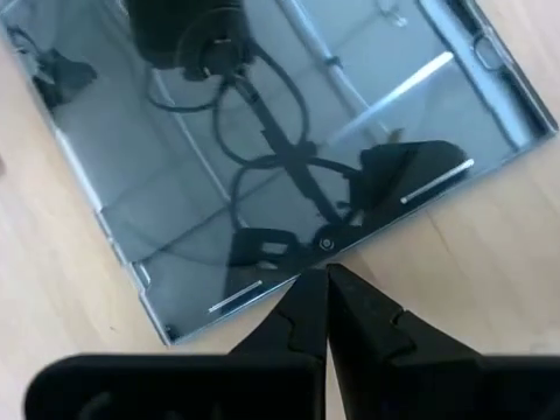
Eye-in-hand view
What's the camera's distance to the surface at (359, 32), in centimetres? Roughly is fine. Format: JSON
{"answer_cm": 10}
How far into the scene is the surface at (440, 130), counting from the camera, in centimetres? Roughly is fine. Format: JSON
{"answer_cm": 10}
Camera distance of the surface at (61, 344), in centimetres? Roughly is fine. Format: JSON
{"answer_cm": 13}
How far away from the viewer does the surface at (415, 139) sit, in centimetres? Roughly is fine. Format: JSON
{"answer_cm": 10}
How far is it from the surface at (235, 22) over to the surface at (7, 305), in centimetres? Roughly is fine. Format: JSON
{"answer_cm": 13}
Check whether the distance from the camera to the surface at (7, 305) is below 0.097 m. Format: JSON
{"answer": false}
